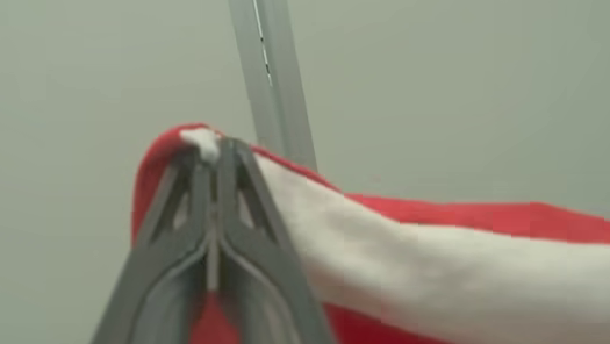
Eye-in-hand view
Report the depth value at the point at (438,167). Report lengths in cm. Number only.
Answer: 65
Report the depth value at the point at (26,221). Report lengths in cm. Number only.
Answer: 55
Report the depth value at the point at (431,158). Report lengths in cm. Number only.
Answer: 64
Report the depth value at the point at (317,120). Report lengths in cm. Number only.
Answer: 59
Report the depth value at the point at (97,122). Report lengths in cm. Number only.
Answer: 54
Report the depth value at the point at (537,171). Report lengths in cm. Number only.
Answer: 69
